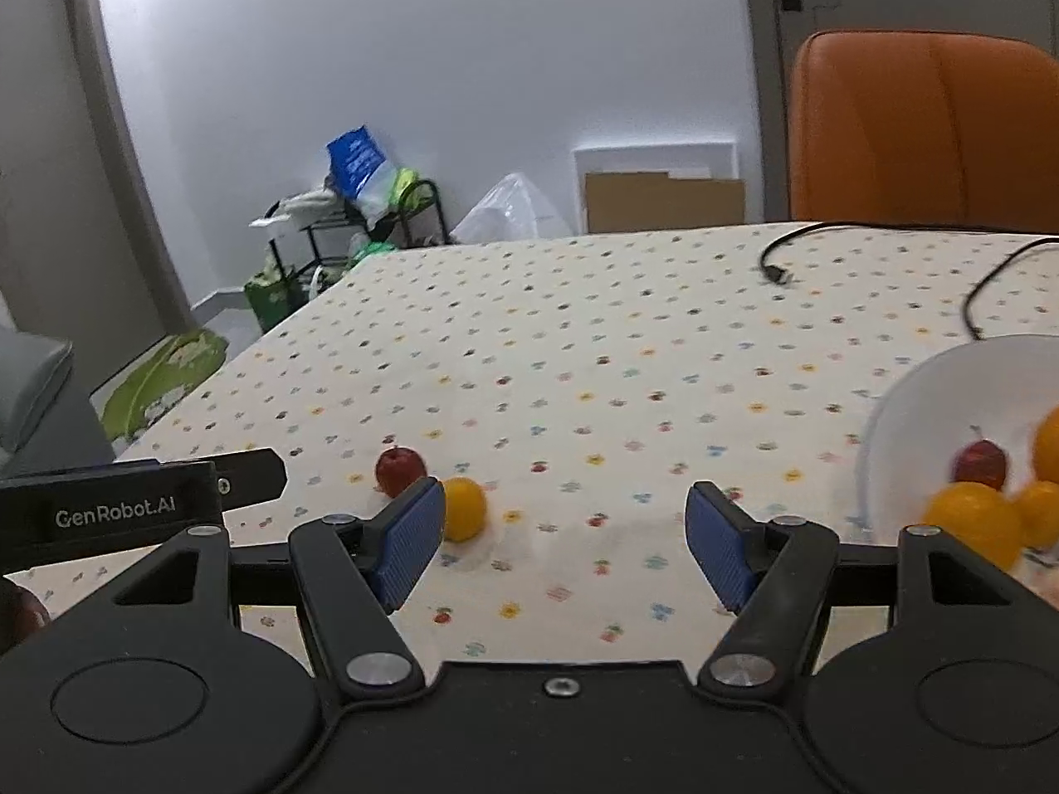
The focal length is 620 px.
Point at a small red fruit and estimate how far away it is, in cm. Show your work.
Position in the image: (399, 460)
Edge pixels: (377, 483), (418, 453)
Span in pixels = √((418 - 377)² + (483 - 453)²) = 51 px
Actual span ≈ 2.3 cm
Depth = focal length · actual span / span in pixels = 620 · 2.3 / 51 = 28.0 cm
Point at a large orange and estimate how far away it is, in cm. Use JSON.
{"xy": [975, 512], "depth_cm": 16.1}
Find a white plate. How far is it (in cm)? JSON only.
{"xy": [998, 384], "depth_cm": 22.3}
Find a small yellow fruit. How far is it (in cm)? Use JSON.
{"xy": [1044, 504], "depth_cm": 16.7}
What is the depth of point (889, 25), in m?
1.256
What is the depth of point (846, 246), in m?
0.427
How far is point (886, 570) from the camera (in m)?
0.081
